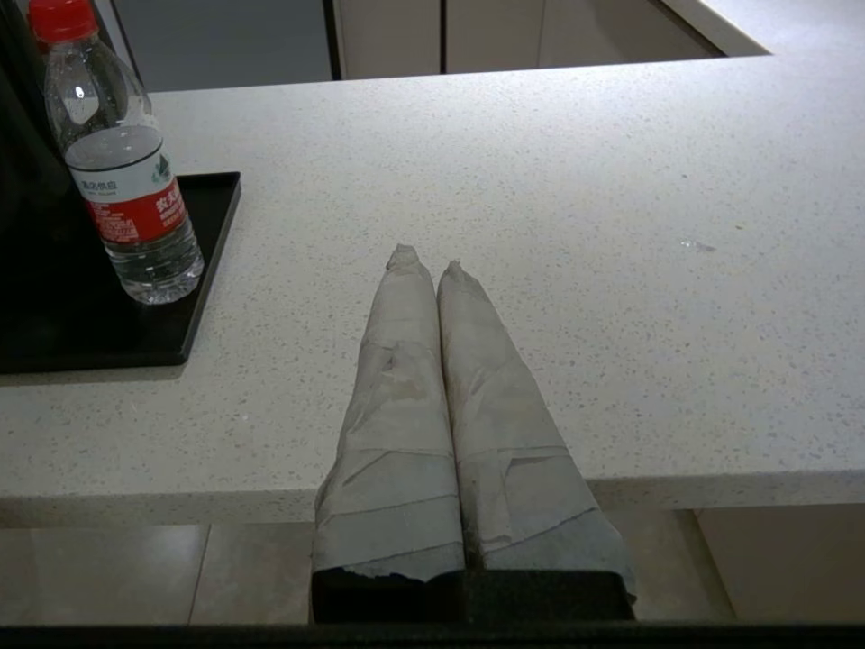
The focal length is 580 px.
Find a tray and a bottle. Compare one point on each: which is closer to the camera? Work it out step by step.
Tray: pixel (79, 327), depth ≈ 41.3 cm
Bottle: pixel (99, 111), depth ≈ 34.3 cm
Depths: 34.3 < 41.3
Answer: bottle
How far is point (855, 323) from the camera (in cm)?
38.9
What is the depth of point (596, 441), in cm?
33.3
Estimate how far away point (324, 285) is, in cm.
43.9
